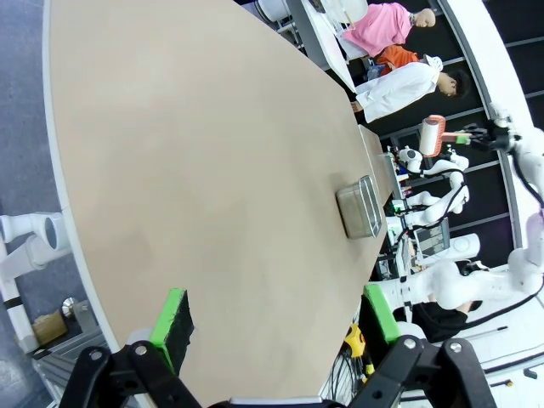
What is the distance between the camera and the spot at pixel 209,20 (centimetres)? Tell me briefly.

Depth: 34.7 centimeters.

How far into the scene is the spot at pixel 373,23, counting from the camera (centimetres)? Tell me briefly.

About 204.9 centimeters from the camera.

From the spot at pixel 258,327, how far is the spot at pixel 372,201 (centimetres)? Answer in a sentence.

I'd say 53.2 centimeters.

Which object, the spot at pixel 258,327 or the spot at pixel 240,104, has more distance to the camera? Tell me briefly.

The spot at pixel 240,104, I'd say.

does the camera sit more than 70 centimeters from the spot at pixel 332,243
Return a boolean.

false

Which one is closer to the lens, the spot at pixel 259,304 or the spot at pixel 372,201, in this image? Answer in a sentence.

That would be the spot at pixel 259,304.

